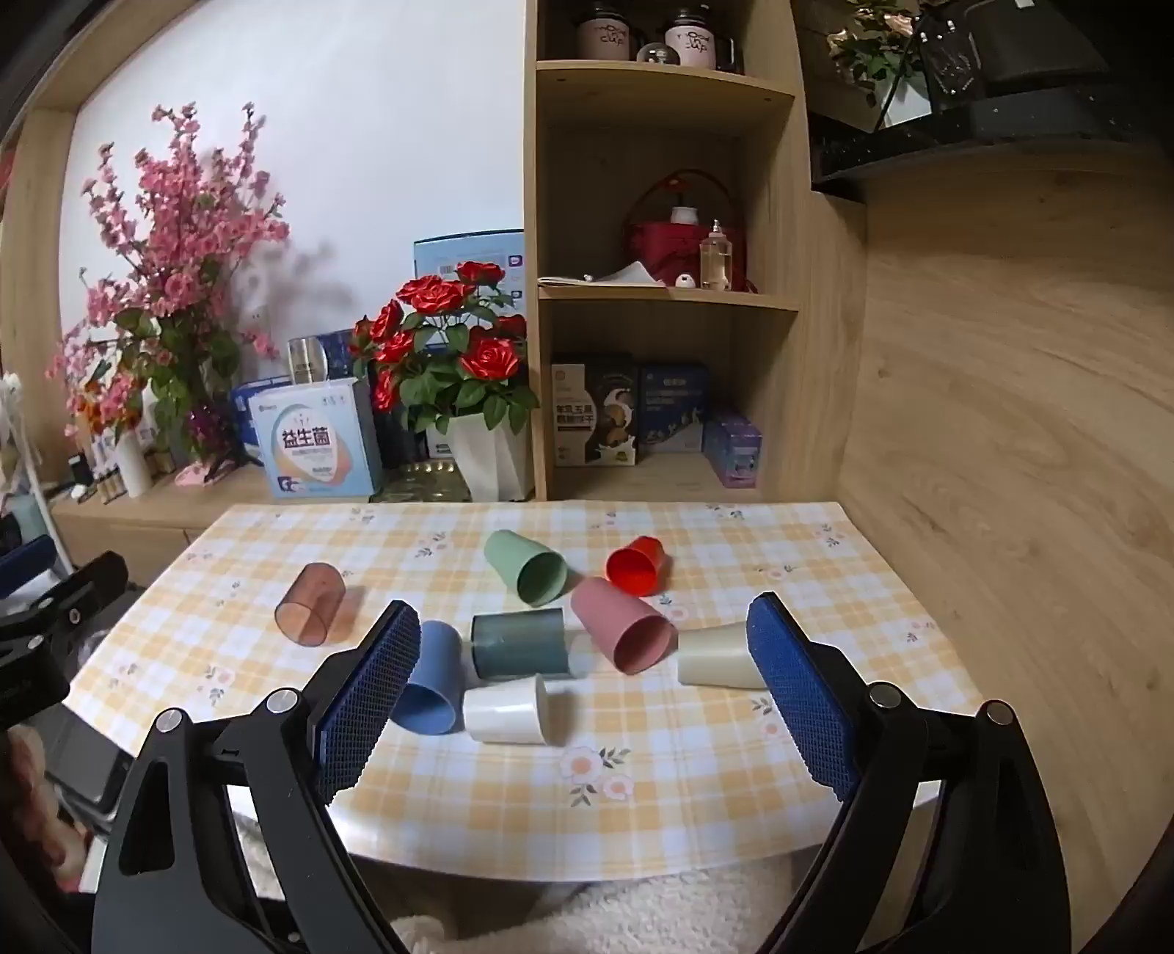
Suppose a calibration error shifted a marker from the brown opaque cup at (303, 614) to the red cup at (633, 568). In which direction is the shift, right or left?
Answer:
Right
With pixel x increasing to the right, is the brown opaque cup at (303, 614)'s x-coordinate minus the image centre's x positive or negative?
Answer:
Negative
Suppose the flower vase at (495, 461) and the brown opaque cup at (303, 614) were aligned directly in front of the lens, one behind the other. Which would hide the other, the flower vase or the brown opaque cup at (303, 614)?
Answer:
The brown opaque cup
